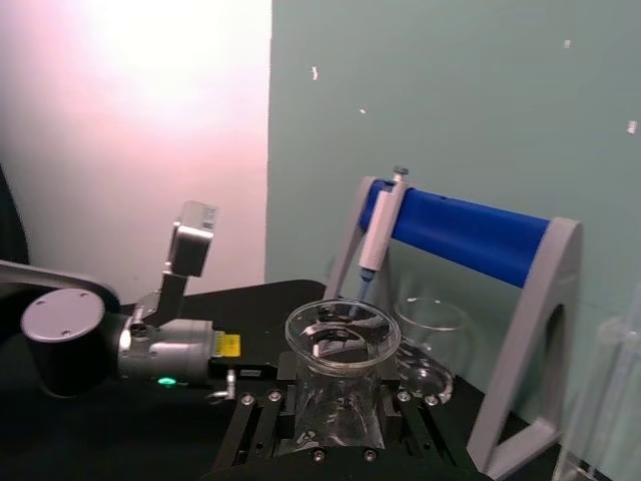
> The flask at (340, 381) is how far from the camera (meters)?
0.139 meters
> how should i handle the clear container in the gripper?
hold it gently but securely and keep it upright, since it looks like glass and could break.
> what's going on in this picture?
a gripper holds a clear glass container over a black table, with another robot arm on the left and a pipette hanging on a stand behind it.
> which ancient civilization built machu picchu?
the inca
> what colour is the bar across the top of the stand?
the bar is blue.
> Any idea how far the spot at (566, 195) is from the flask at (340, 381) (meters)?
0.406 meters
